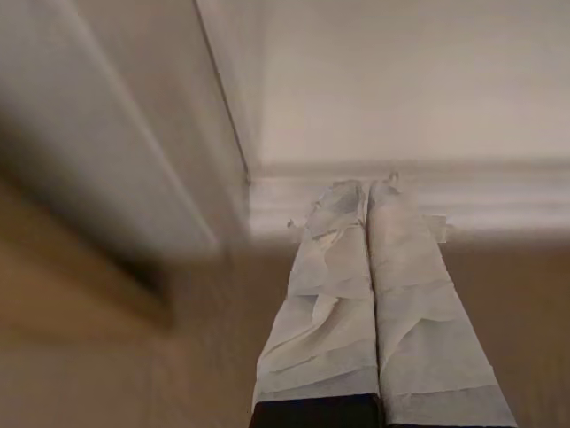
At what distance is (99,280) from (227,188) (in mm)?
174

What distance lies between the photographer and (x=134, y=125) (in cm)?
49.0

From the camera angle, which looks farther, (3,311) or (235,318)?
(235,318)

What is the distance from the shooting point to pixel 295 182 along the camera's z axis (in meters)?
0.823

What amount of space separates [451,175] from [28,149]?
55.2 cm

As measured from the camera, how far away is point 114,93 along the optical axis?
17.45 inches

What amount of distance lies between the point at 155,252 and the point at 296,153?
0.782ft

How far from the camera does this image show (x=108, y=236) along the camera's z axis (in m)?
0.718

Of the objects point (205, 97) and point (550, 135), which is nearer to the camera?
point (205, 97)

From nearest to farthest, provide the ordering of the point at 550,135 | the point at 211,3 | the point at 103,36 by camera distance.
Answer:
the point at 103,36 → the point at 211,3 → the point at 550,135

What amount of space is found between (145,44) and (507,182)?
570 millimetres

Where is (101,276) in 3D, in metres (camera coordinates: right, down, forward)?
(-0.180, 0.061, 0.569)

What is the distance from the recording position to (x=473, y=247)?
0.847 meters

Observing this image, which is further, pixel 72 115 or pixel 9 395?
pixel 9 395

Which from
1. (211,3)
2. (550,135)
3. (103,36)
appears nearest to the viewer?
(103,36)

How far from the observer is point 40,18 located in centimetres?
35.2

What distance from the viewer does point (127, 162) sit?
0.544m

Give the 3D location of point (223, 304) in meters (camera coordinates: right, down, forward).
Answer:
(-0.089, 0.132, 0.839)

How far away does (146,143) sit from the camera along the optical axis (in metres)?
0.520

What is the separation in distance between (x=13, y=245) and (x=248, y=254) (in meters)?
0.469

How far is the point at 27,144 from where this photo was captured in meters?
0.496

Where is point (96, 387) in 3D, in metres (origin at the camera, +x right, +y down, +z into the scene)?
(-0.264, 0.244, 0.807)

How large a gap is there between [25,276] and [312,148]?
44.2 centimetres
